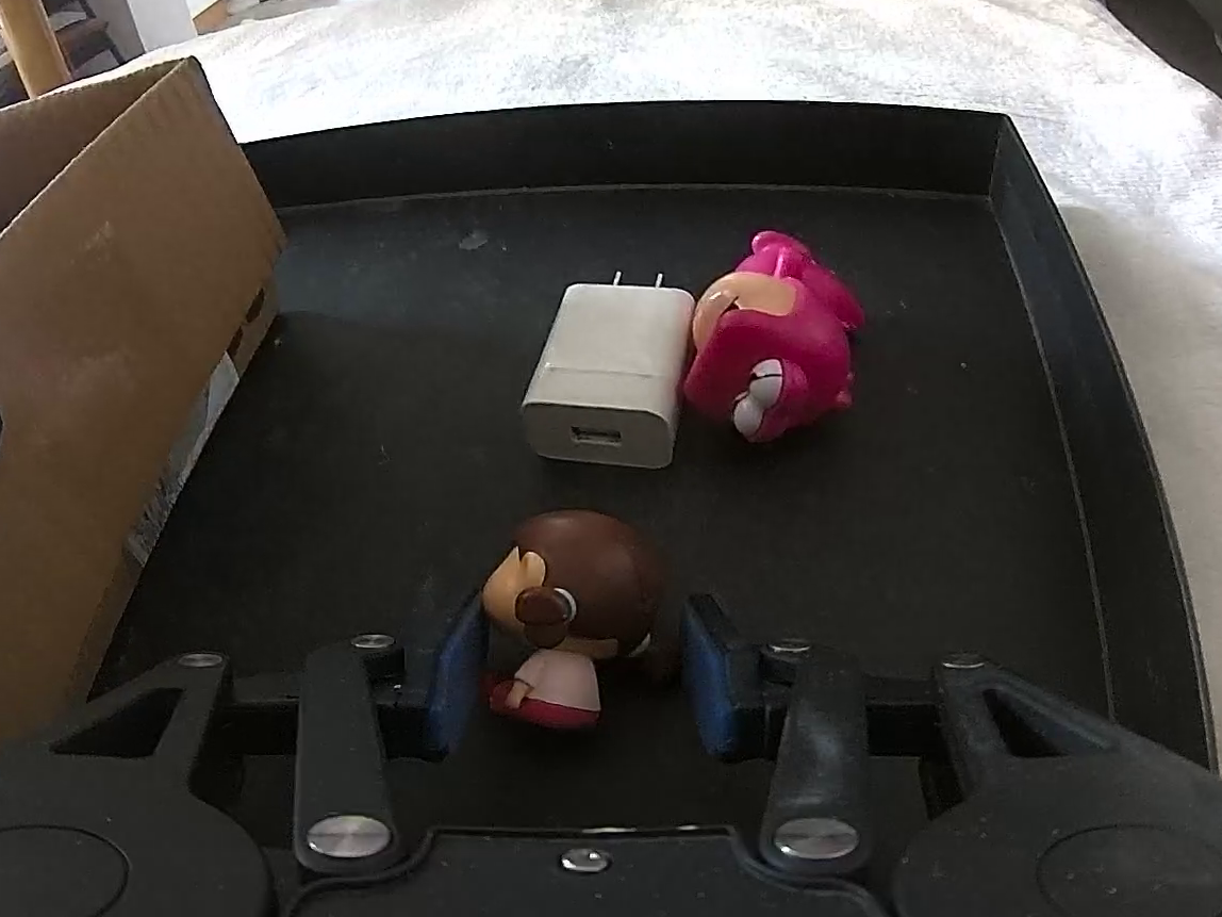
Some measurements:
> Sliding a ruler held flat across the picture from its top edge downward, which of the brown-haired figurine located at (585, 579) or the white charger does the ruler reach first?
the white charger
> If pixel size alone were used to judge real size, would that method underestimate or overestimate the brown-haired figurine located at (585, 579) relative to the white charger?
overestimate
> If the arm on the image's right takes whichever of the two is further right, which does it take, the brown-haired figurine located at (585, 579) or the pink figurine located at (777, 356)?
the pink figurine
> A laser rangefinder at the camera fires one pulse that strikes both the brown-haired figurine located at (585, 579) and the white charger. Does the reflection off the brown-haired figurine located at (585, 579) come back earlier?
yes
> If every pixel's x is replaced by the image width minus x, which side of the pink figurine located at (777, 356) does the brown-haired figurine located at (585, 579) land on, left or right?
right
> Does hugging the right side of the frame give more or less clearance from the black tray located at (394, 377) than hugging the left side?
more
